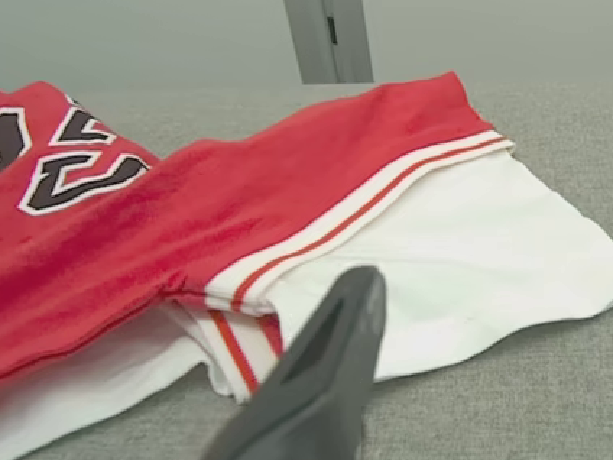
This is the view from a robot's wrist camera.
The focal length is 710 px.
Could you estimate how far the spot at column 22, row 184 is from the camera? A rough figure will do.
30 cm.

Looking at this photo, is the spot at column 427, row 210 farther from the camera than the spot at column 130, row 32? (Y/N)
N.

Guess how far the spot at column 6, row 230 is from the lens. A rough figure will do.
29 cm.

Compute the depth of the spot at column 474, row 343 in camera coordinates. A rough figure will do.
23 cm.

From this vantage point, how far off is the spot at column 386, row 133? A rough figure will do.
33 cm.

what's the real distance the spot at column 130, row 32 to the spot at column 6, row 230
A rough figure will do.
54 cm.

